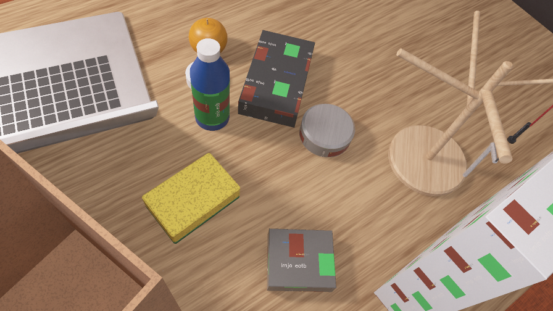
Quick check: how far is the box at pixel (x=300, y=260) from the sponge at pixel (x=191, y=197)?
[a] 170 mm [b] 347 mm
[a] 170 mm
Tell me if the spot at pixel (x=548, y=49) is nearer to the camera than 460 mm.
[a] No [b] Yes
[a] No
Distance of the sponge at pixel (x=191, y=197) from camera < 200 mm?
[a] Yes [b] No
[b] No
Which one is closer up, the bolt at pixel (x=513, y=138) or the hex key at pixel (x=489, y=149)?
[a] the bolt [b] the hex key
[b] the hex key
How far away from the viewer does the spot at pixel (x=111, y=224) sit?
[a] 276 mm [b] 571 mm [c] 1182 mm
[b] 571 mm
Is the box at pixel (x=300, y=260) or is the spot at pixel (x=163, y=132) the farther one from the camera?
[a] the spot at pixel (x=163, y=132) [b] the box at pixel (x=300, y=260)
[a] the spot at pixel (x=163, y=132)
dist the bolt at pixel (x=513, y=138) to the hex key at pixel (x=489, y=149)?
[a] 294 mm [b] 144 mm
[b] 144 mm
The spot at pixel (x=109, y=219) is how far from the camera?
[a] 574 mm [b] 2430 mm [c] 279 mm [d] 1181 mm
[a] 574 mm
